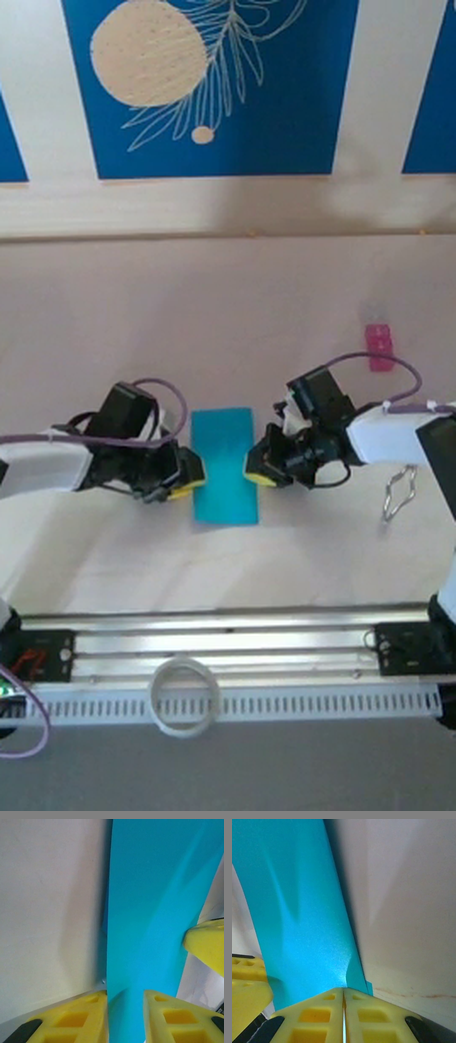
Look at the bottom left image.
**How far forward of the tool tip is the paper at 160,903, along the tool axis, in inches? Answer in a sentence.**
The approach-axis offset between the TCP and the paper at 160,903 is 1.0 inches.

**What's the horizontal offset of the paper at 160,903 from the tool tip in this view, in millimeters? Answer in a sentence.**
The horizontal offset in the image from the tool tip to the paper at 160,903 is 18 millimeters right.

